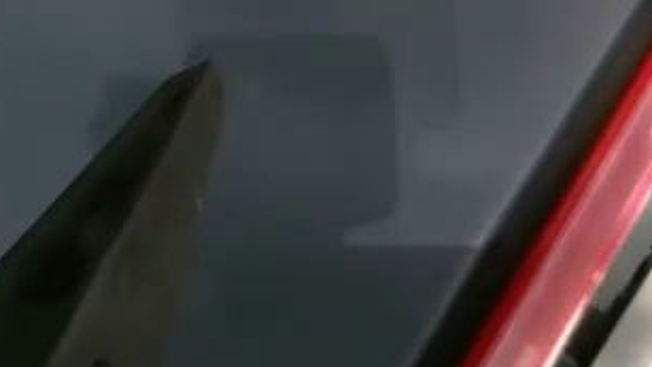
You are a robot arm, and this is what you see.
The point at <134, 329> is at a depth of 96 millimetres.
From the viewpoint of this photo, the point at <574, 37> is 153 millimetres away.
The distance between the lens and the point at <124, 338> is 93 millimetres.
Taking depth into account, the point at <574, 37> and the point at <461, 321> are 69 millimetres apart.
From the lens, the point at <636, 164> is about 159 millimetres away.
Comparing the point at <633, 15> with the point at <625, 351>, the nearer to the camera is the point at <633, 15>.
